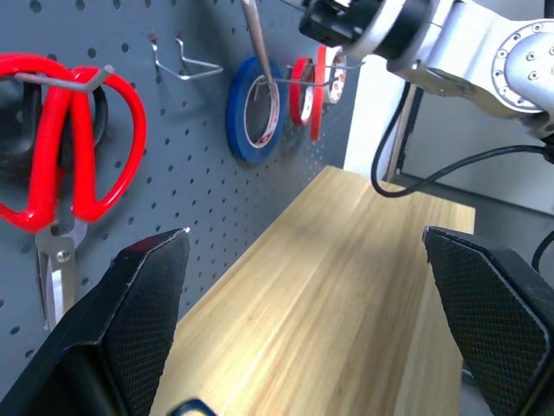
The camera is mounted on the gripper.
Of the surface at 466,266 and the surface at 180,115, which is a longer way from the camera? The surface at 180,115.
Which of these is closer to the viewer: the surface at 443,295 or the surface at 65,74? The surface at 443,295.
Who is nearer to the camera, the surface at 17,41 or the surface at 400,36? The surface at 17,41.
What's the range from the camera to the surface at 516,379 (cm)? 6.4 cm.
